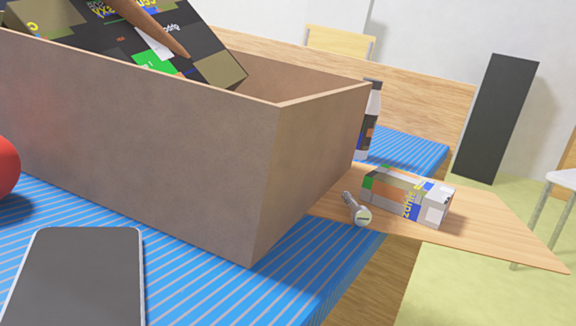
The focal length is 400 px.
The box at 407,195 — depth? Roughly is fine.

42 cm.

The bolt at 357,211 to the box at 407,195, how far? Roughly is fine.

7 cm.

So how far away from us is the spot at 13,94 in this picture? Roughly is fine.

34 cm.

